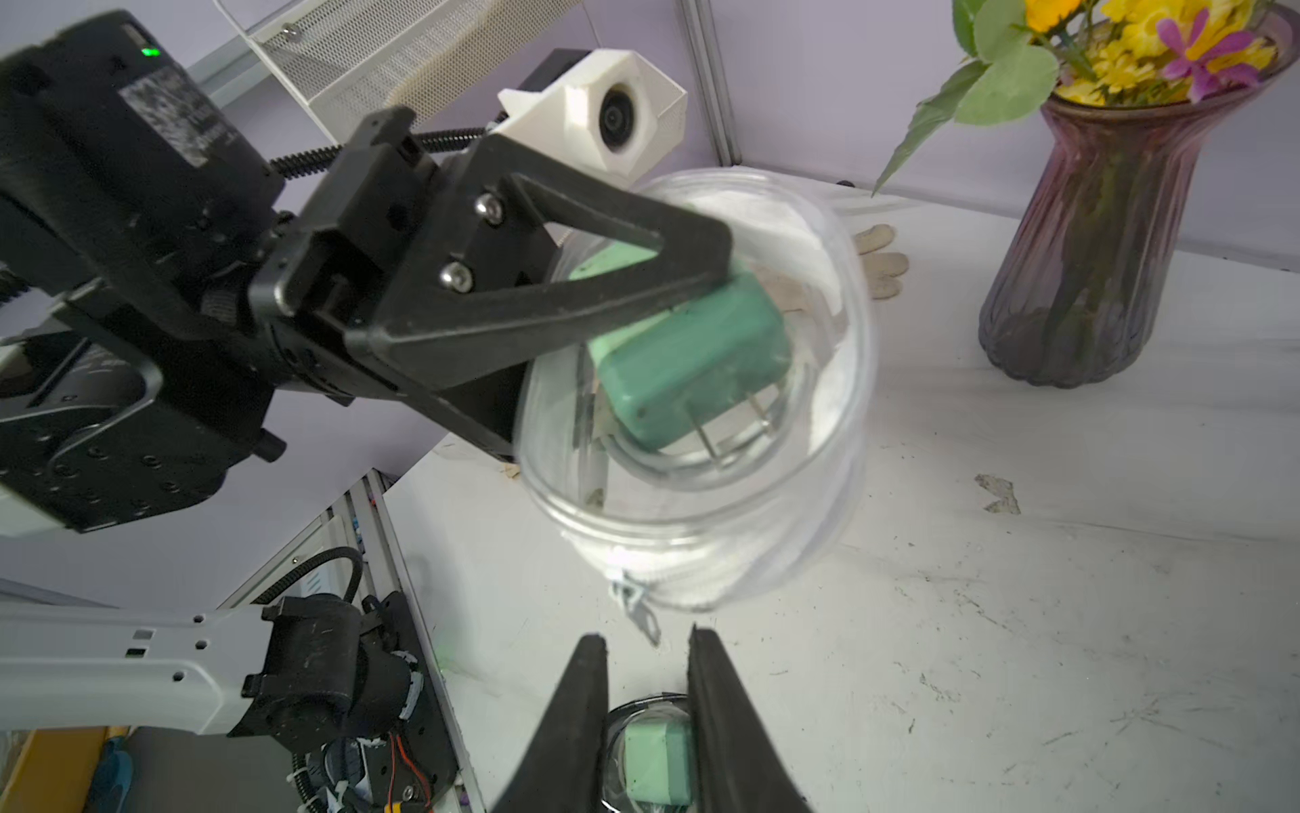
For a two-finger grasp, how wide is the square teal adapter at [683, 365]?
Around 1.0 inches across.
